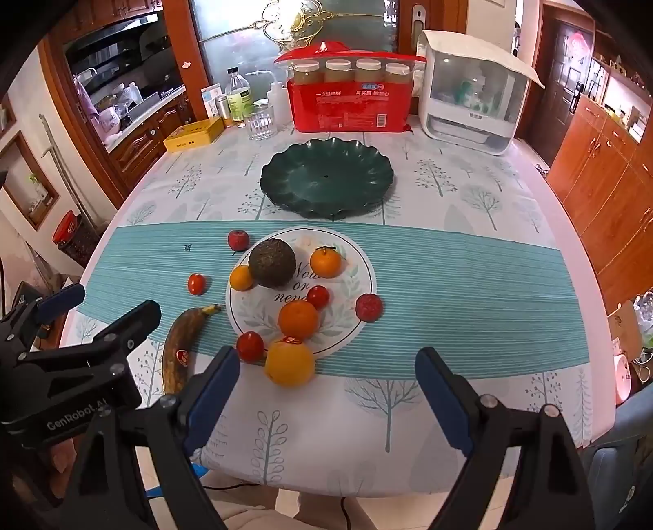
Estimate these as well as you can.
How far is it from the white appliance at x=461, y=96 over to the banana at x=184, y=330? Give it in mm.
777 millimetres
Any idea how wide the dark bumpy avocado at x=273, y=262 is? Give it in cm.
5.9 centimetres
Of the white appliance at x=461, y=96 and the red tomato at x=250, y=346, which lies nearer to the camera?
The red tomato
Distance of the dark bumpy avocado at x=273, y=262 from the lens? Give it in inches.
11.4 inches
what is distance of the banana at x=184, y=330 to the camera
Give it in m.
0.275 metres
